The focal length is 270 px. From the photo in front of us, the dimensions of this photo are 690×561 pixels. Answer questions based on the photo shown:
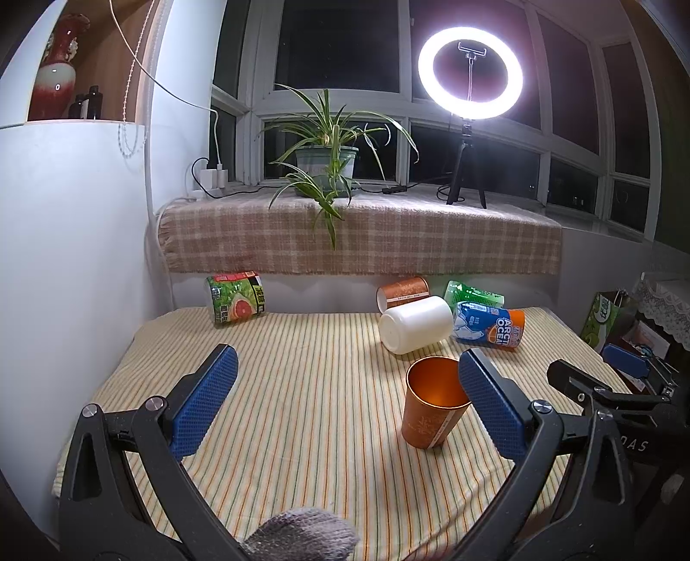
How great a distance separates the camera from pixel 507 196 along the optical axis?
1.221 meters

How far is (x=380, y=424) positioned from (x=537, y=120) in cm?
171.5

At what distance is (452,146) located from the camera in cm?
113.7

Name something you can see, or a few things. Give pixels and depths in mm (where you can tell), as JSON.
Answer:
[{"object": "orange metallic cup", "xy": [431, 406], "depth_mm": 191}, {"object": "striped tablecloth", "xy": [302, 389], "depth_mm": 310}, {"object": "grapefruit can", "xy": [235, 298], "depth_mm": 414}, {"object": "blue-orange can", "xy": [490, 324], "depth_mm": 368}, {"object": "white cup", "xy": [416, 324], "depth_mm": 354}, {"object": "green can", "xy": [475, 296]}]

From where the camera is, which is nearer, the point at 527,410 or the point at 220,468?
the point at 527,410

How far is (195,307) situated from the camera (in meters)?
0.474

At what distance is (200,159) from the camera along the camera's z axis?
0.604 metres

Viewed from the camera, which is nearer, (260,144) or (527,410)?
(527,410)

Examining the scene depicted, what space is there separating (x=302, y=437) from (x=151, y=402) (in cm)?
22.7

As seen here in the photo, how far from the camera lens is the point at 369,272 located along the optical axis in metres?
0.510

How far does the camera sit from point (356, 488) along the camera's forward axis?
185 mm

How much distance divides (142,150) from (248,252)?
0.328m

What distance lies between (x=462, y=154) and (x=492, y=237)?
208 millimetres

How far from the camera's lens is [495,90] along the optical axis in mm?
438

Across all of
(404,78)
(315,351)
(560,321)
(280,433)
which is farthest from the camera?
(404,78)

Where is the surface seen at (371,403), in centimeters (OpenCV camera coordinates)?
(3.1, 15.8, 29.1)

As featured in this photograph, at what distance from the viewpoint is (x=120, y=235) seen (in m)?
0.358

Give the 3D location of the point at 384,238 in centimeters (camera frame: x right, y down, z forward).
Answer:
(7.1, -6.2, 48.2)
